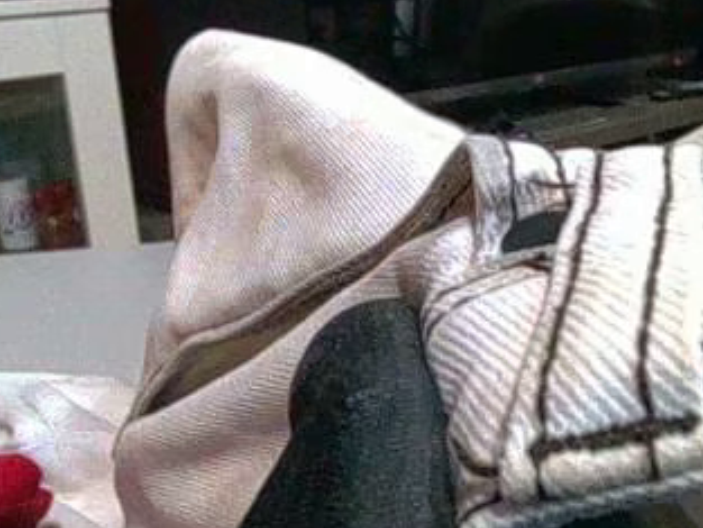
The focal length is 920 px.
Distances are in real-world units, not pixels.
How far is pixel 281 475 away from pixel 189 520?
0.273 ft

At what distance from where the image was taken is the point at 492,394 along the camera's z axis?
6.6 cm

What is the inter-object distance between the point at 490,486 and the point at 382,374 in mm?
12

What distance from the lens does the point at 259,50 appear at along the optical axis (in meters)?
0.14

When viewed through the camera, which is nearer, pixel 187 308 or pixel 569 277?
pixel 569 277

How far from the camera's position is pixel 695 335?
2.41 inches

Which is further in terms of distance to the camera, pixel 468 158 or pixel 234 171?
pixel 234 171

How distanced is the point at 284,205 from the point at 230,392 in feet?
0.09

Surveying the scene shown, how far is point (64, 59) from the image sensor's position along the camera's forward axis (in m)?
1.06

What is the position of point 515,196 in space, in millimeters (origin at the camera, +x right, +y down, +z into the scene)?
(15, -6, 84)

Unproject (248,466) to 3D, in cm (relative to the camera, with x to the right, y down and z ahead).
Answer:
(-1.4, 2.8, 12.5)

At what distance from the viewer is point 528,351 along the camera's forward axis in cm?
6.7

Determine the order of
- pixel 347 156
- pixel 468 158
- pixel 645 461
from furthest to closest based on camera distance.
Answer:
pixel 347 156, pixel 468 158, pixel 645 461

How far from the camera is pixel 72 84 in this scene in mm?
1074

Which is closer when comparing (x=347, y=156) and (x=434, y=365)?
(x=434, y=365)

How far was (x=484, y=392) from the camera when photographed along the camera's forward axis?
67 millimetres

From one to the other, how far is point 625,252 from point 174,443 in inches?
3.51

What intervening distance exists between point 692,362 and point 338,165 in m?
0.07

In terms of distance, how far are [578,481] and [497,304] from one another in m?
0.02

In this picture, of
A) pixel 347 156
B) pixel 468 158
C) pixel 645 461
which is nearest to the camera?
pixel 645 461

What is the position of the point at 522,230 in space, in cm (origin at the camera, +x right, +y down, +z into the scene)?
(1.5, -0.3, 8.0)

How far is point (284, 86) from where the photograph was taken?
136 millimetres

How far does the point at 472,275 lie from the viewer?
0.08 metres
